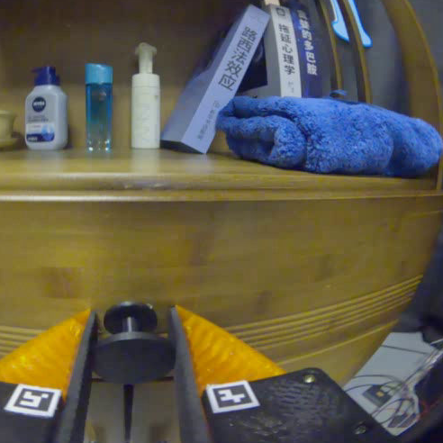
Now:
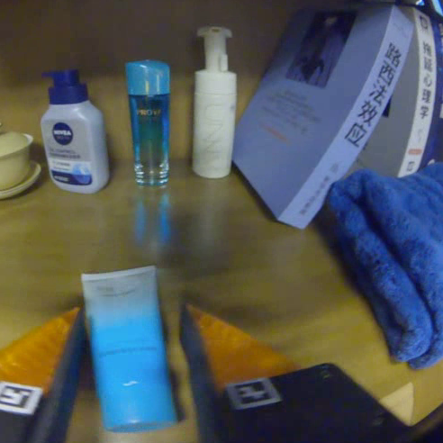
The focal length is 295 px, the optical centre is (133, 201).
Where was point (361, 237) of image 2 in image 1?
[231, 127]
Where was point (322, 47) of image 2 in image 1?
[215, 48]
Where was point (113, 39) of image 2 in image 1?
[81, 59]
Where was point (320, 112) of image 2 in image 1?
[204, 81]
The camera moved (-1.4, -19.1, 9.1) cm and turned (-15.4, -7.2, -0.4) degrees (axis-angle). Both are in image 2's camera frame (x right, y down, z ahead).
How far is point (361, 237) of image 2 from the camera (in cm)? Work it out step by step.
In image 1: (231, 127)
Lens distortion: too large to triangulate
Estimated depth: about 15.5 cm
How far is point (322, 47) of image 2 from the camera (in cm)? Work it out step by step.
In image 1: (215, 48)
Lens distortion: too large to triangulate
Estimated depth: about 19.8 cm
